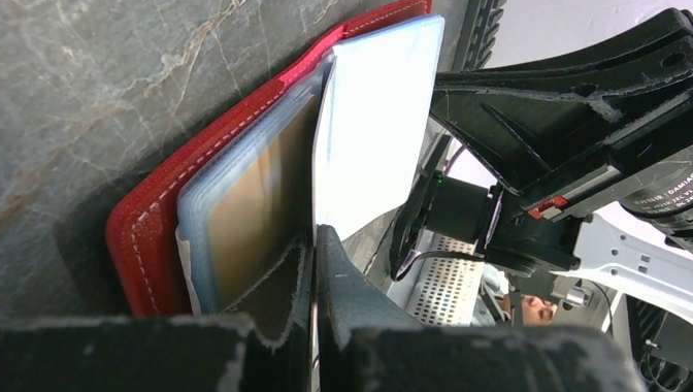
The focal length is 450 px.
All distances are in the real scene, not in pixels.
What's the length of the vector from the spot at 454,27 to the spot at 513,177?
6.8in
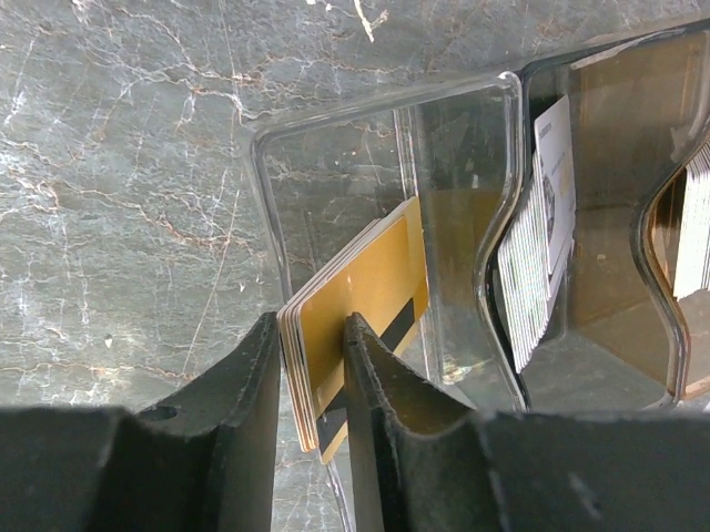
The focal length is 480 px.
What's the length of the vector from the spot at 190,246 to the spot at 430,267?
4.2in
